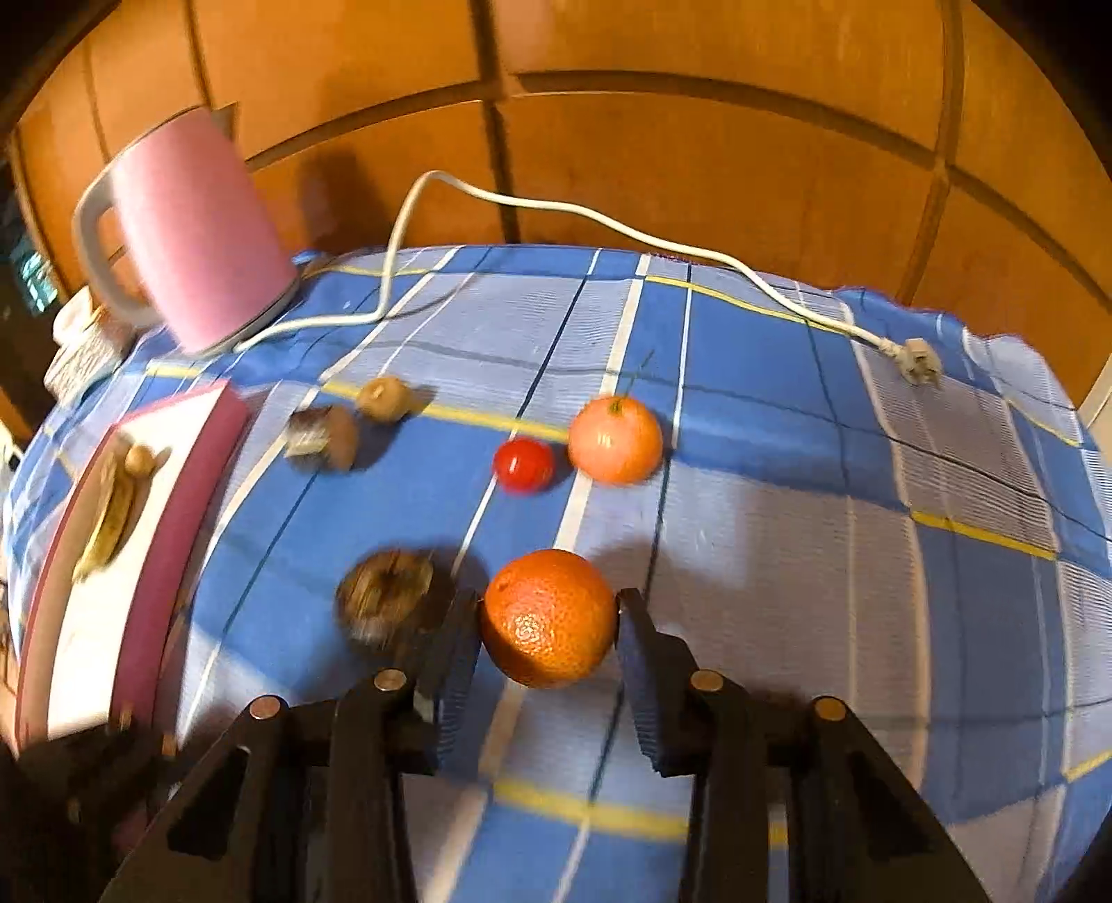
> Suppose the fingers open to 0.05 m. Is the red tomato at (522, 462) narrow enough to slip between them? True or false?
true
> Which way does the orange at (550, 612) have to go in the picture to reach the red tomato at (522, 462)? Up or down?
up
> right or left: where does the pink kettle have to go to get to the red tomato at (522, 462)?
right
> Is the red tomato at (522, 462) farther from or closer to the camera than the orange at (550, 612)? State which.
farther
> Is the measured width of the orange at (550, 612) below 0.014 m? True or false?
false
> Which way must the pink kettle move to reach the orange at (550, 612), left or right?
right
